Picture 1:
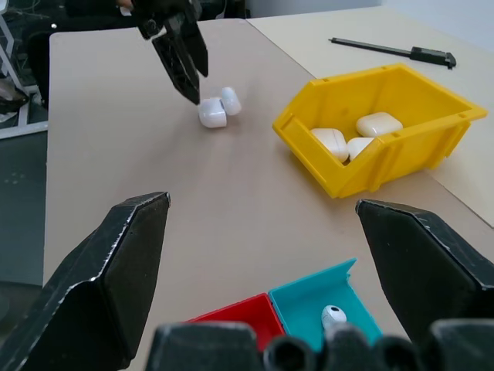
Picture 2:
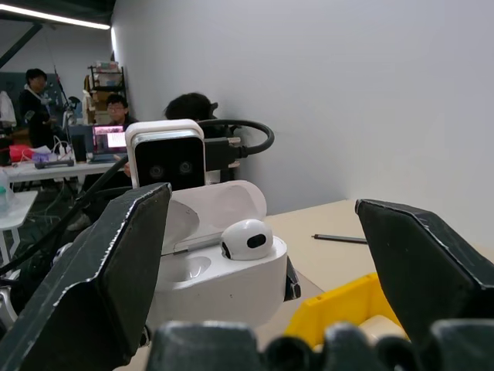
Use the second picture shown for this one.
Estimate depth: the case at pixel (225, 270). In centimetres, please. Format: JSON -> {"result_cm": 12}
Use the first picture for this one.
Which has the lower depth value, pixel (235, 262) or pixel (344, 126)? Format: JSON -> {"result": "pixel (235, 262)"}
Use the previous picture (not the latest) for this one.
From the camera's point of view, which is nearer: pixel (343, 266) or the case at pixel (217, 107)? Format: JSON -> {"result": "pixel (343, 266)"}
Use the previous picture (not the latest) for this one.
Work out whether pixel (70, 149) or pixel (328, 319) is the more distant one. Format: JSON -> {"result": "pixel (70, 149)"}
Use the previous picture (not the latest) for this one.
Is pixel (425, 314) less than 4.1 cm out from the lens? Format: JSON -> {"result": false}
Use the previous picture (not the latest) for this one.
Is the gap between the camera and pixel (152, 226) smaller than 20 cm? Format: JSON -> {"result": true}
